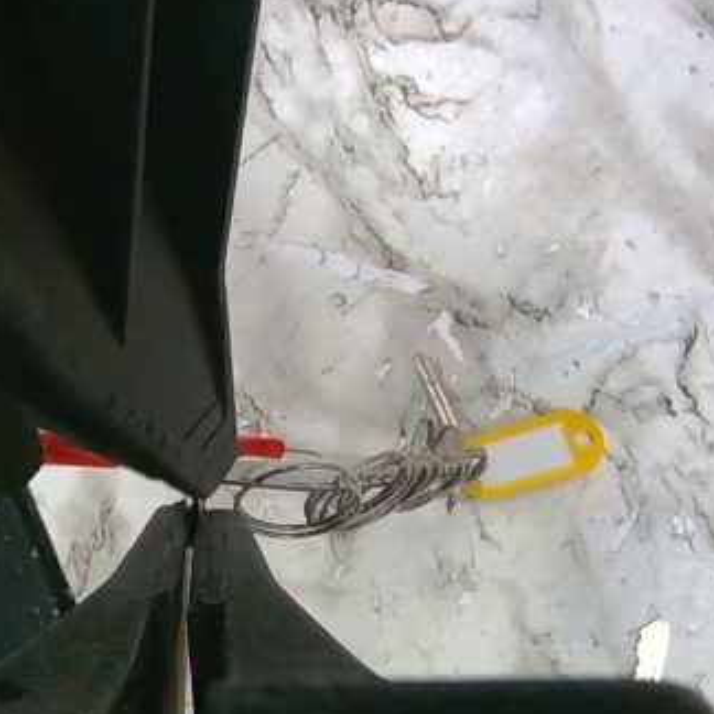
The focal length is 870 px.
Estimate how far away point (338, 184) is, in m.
0.313
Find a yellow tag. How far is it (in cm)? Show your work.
Pixel: (554, 448)
Endpoints: (489, 468), (602, 432)
Span in the image = √((602 - 489)² + (468 - 432)²) = 119 px
Real span ≈ 3.7 cm
Depth = focal length · real span / span in the image = 870 · 3.7 / 119 = 27.1 cm
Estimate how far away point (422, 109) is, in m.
0.303
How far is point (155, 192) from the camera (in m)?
0.101
